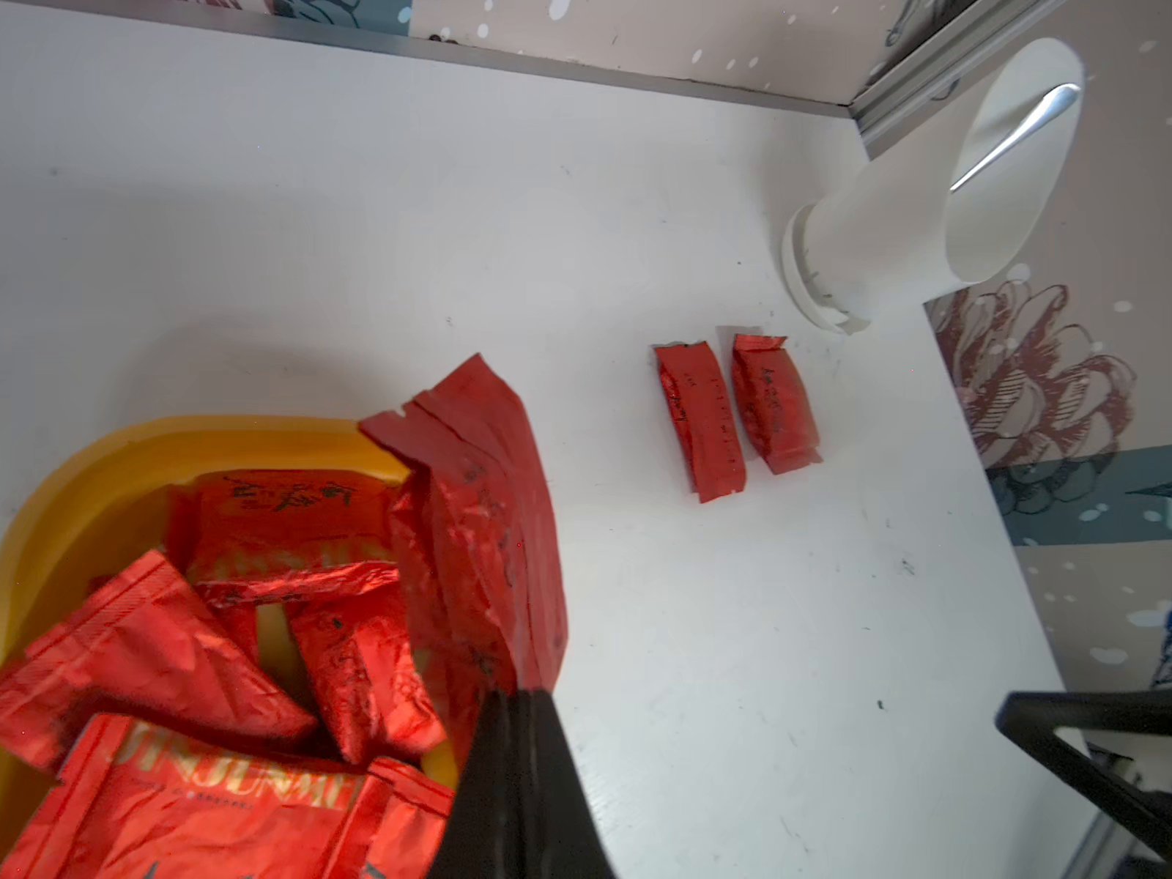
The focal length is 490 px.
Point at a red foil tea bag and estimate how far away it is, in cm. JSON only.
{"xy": [773, 404], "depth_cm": 36.8}
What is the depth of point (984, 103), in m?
0.31
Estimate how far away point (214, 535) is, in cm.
18.9
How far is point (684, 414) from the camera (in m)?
0.34
